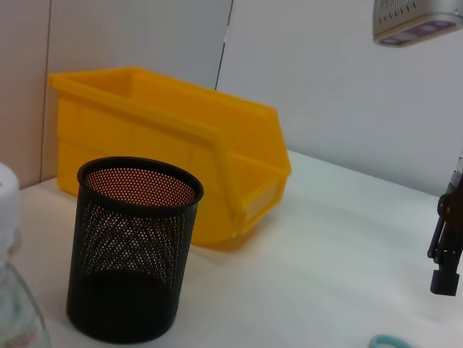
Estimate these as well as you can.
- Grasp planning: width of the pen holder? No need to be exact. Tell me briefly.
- That'd be about 7 centimetres.
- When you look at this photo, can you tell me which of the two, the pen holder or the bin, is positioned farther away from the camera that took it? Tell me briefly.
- I think the bin.
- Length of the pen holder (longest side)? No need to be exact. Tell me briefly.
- Somewhere around 13 centimetres.
